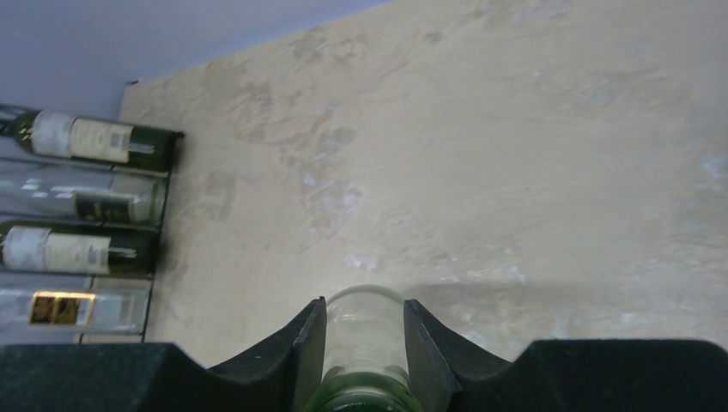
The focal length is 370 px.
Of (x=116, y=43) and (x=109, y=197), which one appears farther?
(x=116, y=43)

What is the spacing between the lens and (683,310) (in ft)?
0.957

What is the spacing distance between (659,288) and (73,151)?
0.758 m

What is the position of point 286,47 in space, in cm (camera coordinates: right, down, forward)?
(-13.0, -25.3, 57.5)

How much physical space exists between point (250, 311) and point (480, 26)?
46.2 centimetres

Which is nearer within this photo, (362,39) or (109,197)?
(362,39)

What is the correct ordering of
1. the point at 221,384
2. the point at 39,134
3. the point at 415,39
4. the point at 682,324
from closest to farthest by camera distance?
the point at 221,384
the point at 682,324
the point at 415,39
the point at 39,134

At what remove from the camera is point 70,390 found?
3.1 centimetres

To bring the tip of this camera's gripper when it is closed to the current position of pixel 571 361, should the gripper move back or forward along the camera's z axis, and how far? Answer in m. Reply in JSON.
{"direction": "back", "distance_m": 0.111}

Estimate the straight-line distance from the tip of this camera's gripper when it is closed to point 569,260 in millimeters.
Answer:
264

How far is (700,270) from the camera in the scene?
0.957 feet

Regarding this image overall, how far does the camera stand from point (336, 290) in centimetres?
44.9

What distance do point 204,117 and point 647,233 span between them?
0.643m

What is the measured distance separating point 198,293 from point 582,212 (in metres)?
0.524

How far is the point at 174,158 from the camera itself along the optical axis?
65.9 cm

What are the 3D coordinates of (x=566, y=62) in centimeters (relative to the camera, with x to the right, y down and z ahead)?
(19.7, -14.9, 37.1)

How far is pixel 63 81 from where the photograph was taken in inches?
28.85

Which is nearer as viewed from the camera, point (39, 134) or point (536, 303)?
point (536, 303)

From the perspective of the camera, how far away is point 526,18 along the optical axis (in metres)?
0.398

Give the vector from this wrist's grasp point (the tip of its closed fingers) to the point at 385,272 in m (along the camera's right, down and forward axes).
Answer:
(0.019, 0.034, 0.277)

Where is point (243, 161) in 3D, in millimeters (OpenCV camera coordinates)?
(-195, -75, 572)

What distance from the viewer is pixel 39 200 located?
21.72 inches

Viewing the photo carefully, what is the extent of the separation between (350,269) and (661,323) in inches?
11.76

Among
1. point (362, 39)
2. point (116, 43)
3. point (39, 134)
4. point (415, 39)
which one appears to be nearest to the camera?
point (415, 39)

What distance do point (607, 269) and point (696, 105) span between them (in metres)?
0.158

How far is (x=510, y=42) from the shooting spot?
0.402 meters

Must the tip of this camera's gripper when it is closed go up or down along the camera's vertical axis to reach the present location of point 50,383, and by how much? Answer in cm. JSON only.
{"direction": "up", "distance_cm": 2.1}
